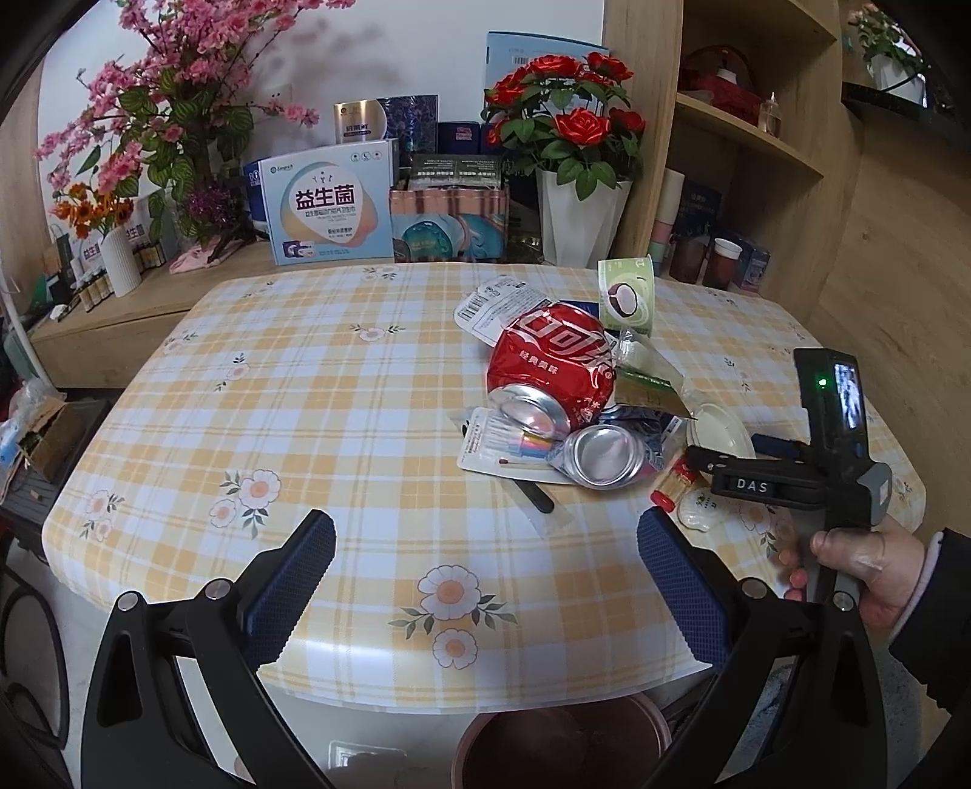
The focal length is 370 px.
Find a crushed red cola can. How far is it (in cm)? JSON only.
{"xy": [551, 368], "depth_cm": 29.3}
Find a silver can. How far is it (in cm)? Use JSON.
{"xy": [598, 456], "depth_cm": 24.4}
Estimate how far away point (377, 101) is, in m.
0.54
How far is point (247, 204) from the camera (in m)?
0.72
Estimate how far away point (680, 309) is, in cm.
53.1
